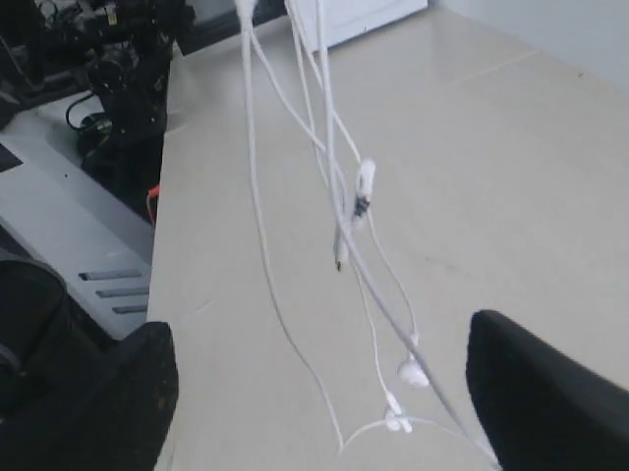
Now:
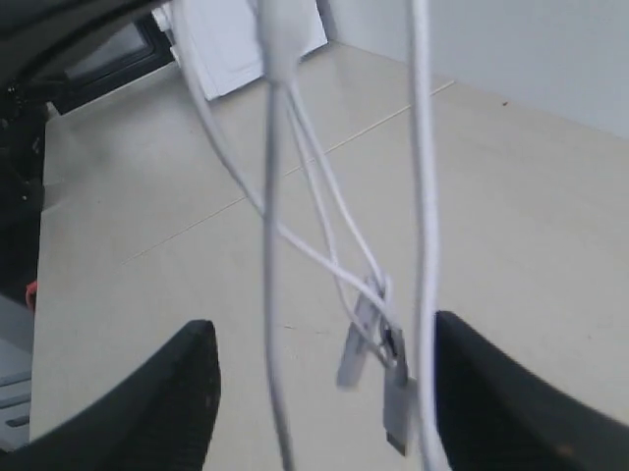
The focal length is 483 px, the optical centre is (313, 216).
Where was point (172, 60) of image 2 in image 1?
[284, 13]
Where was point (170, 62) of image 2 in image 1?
[282, 15]
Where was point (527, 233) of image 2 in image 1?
[567, 183]
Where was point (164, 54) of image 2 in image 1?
[277, 7]
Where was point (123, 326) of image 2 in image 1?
[224, 221]
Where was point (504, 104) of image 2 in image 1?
[579, 75]
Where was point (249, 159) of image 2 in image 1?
[338, 105]
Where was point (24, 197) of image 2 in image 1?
[152, 119]
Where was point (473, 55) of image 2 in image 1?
[558, 26]
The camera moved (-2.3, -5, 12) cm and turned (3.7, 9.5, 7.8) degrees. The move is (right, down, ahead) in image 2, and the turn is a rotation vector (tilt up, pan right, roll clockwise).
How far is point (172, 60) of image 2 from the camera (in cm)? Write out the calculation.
In image 1: (284, 13)
Lens distortion: small
Corrected for the turn = (284, 13) rotated by (-3.7, -9.5, -7.8) degrees = (178, 55)
Disparity in x = 178 − 172 = 6 px, too small to triangulate
Estimated depth ≈ 139.8 cm
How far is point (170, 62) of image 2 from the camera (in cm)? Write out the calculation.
In image 1: (282, 15)
Lens distortion: small
Corrected for the turn = (282, 15) rotated by (-3.7, -9.5, -7.8) degrees = (177, 57)
Disparity in x = 177 − 170 = 7 px, too small to triangulate
Estimated depth ≈ 140.6 cm
